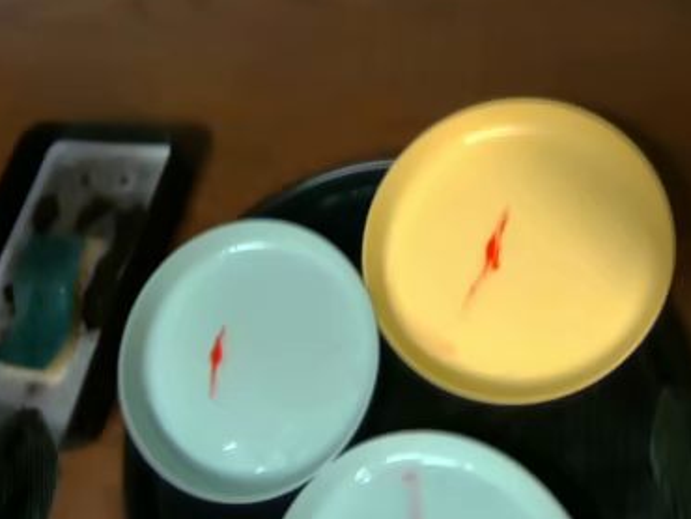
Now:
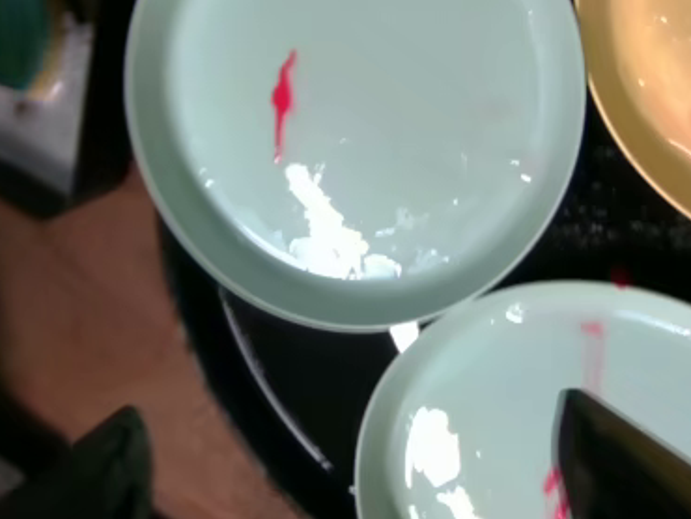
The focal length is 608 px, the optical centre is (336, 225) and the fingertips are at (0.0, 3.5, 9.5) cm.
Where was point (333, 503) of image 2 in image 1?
out of view
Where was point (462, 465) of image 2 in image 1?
out of view
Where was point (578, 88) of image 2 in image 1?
[374, 328]
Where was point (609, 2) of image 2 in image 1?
[384, 283]
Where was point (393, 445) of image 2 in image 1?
out of view
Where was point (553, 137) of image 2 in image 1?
[368, 357]
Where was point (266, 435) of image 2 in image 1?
out of view
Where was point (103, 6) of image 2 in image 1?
[110, 315]
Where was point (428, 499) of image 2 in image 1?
out of view
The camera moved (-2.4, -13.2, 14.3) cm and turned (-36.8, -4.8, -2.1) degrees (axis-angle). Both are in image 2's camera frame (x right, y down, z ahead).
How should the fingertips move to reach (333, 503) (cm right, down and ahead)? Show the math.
In image 1: out of view, so can't triangulate
Depth by eye: about 29.7 cm
Right of the camera = (x - centre x) * depth / focal length = (333 - 336) * 29.7 / 608 = -0.1 cm
Down from the camera = (y - centre y) * depth / focal length = (503 - 225) * 29.7 / 608 = 13.6 cm
Offset = (right, down, depth) - fingertips = (-0.1, 13.6, 29.7) - (0.0, 3.5, 9.5) = (-0.1, 10.1, 20.2) cm
Between the fingers? no
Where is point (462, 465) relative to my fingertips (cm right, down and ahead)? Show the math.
In image 1: out of view, so can't triangulate
Depth by eye: about 26.3 cm
Right of the camera = (x - centre x) * depth / focal length = (462 - 336) * 26.3 / 608 = 5.5 cm
Down from the camera = (y - centre y) * depth / focal length = (465 - 225) * 26.3 / 608 = 10.4 cm
Offset = (right, down, depth) - fingertips = (5.5, 10.4, 26.3) - (0.0, 3.5, 9.5) = (5.5, 6.9, 16.8) cm
Between the fingers? no
